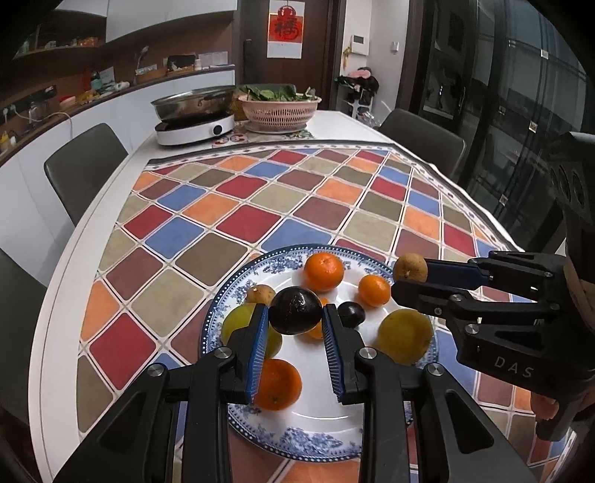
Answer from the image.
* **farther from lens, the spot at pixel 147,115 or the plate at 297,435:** spot at pixel 147,115
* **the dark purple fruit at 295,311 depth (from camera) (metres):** 0.11
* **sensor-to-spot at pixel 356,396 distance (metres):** 0.06
